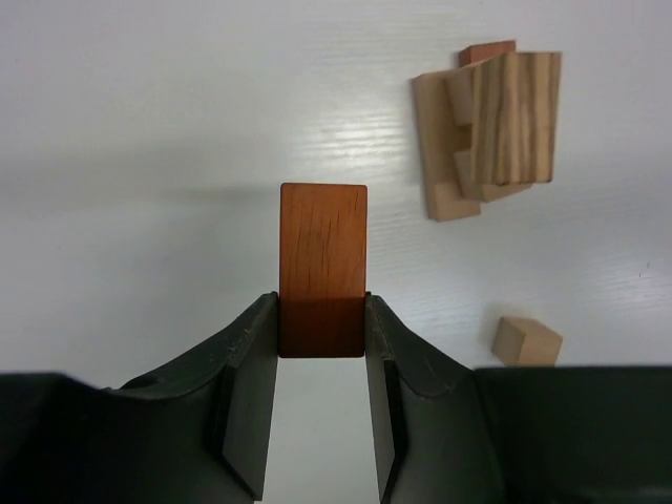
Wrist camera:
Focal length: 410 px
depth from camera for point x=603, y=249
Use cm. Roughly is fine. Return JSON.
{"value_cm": 29}

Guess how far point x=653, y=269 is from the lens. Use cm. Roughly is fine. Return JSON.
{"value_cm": 30}

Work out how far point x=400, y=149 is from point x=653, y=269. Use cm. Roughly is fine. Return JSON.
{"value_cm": 22}

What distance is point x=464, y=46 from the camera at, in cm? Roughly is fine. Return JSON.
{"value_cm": 25}

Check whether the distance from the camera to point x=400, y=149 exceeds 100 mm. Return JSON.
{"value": true}

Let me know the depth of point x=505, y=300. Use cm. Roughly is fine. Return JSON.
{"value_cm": 29}

